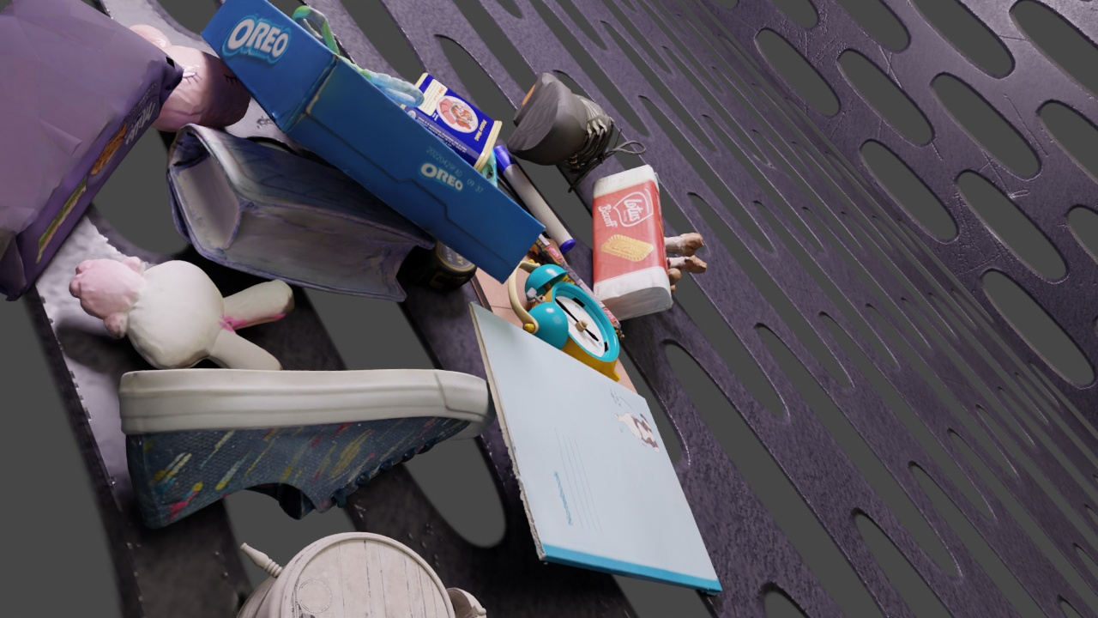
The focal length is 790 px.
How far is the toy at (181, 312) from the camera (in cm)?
45.5
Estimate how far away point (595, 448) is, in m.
0.566
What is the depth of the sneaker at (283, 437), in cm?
44.3
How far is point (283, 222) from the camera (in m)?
0.523
